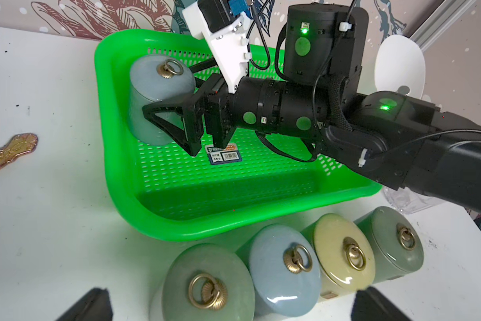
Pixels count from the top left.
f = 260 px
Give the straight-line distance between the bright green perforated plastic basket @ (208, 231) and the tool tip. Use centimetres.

Around 13.9 cm.

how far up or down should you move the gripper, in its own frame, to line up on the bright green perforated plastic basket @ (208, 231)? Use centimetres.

Down 7.8 cm.

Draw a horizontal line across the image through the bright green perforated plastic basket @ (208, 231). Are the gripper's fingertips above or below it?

Below.

